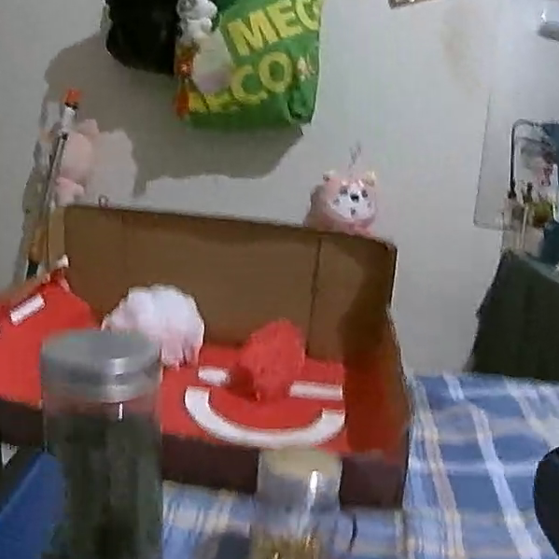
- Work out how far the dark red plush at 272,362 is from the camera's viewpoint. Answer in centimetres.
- 49.7 cm
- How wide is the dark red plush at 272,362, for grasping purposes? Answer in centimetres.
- 5.8 cm
